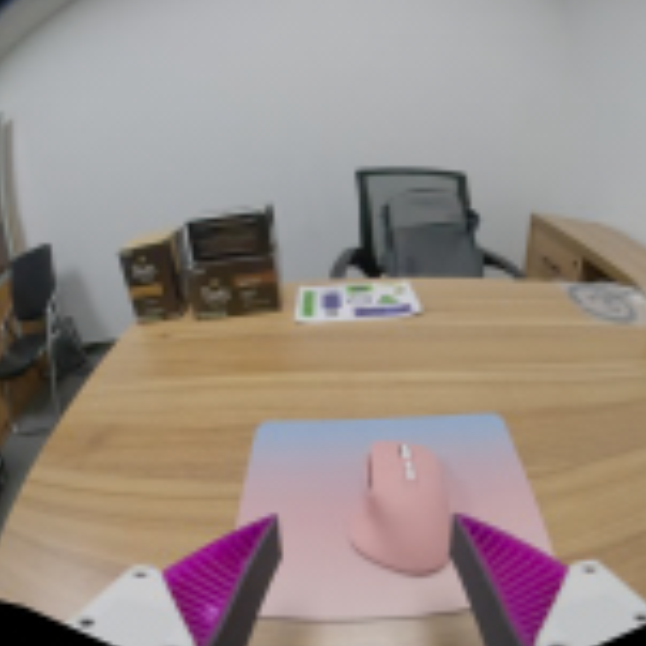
What is the distance between point x=271, y=622 and point x=408, y=562, measured point to point (mm)? No need to be exact. around 111 millimeters
Along the viewing direction, how far away is point x=575, y=216 (mm)? No need to be exact. around 1594 millimeters
Which is nearest the camera out of point x=536, y=579 and point x=271, y=622? point x=536, y=579
How far away from the viewer does point x=455, y=275 sit (mm)? No need to be exact. around 1191 millimeters
Which has the larger depth value, point x=635, y=459 or point x=447, y=605? point x=635, y=459
Find the depth of point x=408, y=562. Measure in mm. No need to be exact. around 223 millimeters
